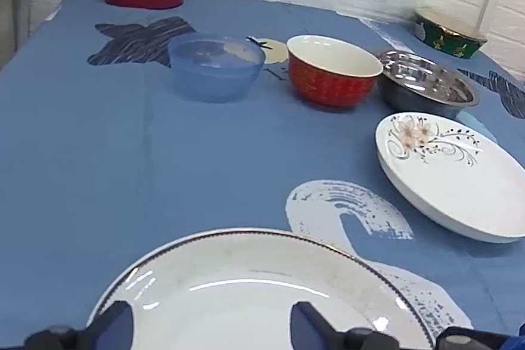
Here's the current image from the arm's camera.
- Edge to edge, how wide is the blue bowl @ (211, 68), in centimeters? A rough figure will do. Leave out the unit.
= 9
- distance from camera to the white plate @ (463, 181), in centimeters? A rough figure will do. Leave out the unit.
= 39
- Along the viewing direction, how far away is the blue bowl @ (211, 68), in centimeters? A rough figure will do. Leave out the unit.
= 41
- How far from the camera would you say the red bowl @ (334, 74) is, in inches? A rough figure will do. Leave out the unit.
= 16
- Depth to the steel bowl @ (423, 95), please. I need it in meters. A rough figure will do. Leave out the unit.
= 0.43
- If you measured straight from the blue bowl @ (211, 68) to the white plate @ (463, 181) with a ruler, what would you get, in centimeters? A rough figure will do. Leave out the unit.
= 27
